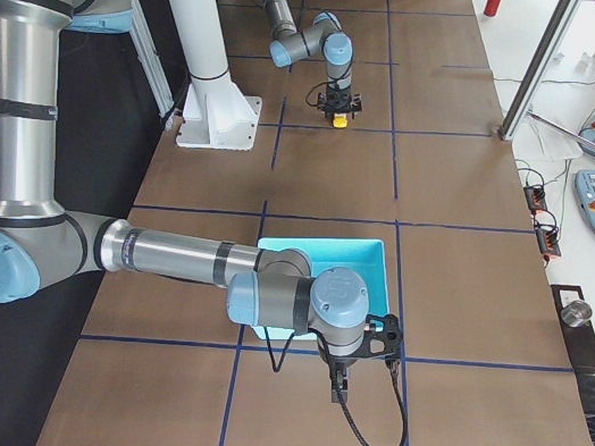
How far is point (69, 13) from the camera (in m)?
0.570
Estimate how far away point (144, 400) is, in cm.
95.5
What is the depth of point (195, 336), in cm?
104.1
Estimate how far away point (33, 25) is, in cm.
54.5
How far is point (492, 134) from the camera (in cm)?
145.6
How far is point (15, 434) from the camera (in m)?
0.980
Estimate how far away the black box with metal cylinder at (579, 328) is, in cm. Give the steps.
Edges: (568, 285), (590, 370)
Actual size ~ 22.6 cm
Size in the image = sqrt((590 - 568)**2 + (370 - 285)**2) = 88 px
Focal length ~ 420 px
Depth = focal length * actual size / size in the image = 420 * 22.6 / 88 = 107.9 cm
